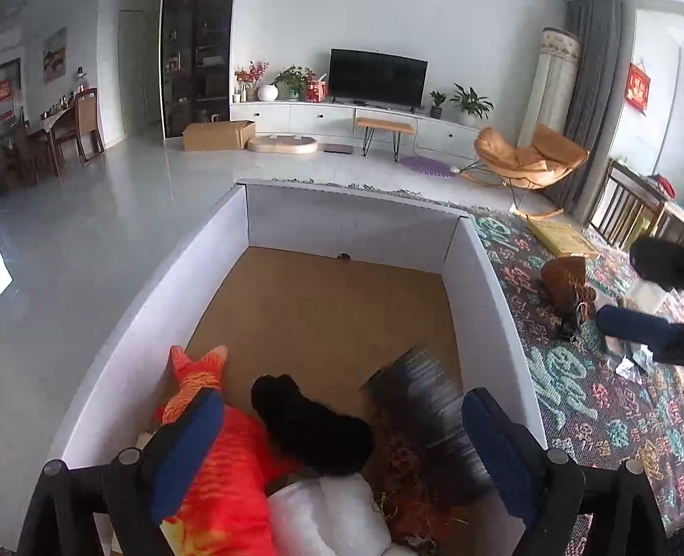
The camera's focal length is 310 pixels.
Estimate, in the real 3D scene, the distance from the open white box seen at (483, 281) to the orange plush fish seen at (226, 513).
A. 0.30 m B. 0.44 m
Answer: A. 0.30 m
Estimate, in the real 3D scene, the distance from the spot at pixel (394, 281) to the brown toy seen at (567, 281).
A. 0.29 m B. 0.14 m C. 1.28 m D. 0.61 m
Answer: A. 0.29 m
Estimate, in the real 3D scene, the distance from the white plush toy seen at (337, 533) to the spot at pixel (365, 551).
A. 0.10 m B. 0.06 m C. 0.02 m D. 0.04 m
Answer: C. 0.02 m
Estimate, in the real 3D scene, the distance from the spot at pixel (583, 449) to the spot at pixel (512, 379).
A. 0.18 m B. 0.11 m C. 0.30 m
Answer: A. 0.18 m
Estimate, in the real 3D scene, the distance from the spot at pixel (360, 527) to the spot at pixel (371, 170).
A. 2.32 m B. 0.50 m C. 1.08 m
Answer: A. 2.32 m
Quick one: the spot at pixel (583, 449) or the orange plush fish seen at (226, 513), which is farther out from the camera?
A. the orange plush fish seen at (226, 513) B. the spot at pixel (583, 449)
Answer: B. the spot at pixel (583, 449)
Given the brown toy seen at (567, 281) and the white plush toy seen at (337, 533), return the one farther from the camera.
A. the brown toy B. the white plush toy
Answer: A. the brown toy
How far does the camera sit from the spot at pixel (365, 551)?
A. 0.13 m B. 0.09 m
Answer: A. 0.13 m
